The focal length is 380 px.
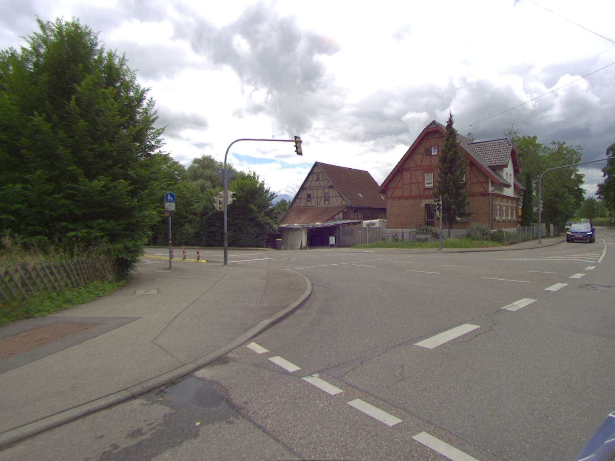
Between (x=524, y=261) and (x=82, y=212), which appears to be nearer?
(x=82, y=212)

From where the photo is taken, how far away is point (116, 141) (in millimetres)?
11254

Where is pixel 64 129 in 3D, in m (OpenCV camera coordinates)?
(-6.54, -2.63, 10.40)

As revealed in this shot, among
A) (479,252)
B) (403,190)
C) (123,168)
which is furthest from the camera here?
(403,190)

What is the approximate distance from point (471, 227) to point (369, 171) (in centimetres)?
3505

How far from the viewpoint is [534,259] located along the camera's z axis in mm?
17055

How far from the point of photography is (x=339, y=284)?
10.0 m

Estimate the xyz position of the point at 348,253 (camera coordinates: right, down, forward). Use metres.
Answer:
(2.55, 1.38, 23.54)

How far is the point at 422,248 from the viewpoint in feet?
82.6

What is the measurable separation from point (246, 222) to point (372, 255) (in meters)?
19.2

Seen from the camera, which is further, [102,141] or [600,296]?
[102,141]

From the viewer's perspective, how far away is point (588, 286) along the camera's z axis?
359 inches

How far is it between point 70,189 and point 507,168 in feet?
112

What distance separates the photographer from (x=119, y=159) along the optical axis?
11.2 m

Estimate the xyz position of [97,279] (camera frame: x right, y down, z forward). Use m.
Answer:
(-4.96, 1.11, 9.12)

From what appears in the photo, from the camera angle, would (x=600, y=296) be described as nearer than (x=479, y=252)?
Yes

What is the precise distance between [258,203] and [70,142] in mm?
28345

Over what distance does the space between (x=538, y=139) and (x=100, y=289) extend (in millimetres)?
47152

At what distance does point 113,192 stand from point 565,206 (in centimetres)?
5059

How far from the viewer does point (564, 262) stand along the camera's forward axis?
15.2m

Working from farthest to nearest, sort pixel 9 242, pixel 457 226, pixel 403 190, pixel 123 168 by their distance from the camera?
pixel 403 190, pixel 457 226, pixel 123 168, pixel 9 242

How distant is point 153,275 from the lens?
12941mm

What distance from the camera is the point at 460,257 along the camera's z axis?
19121mm
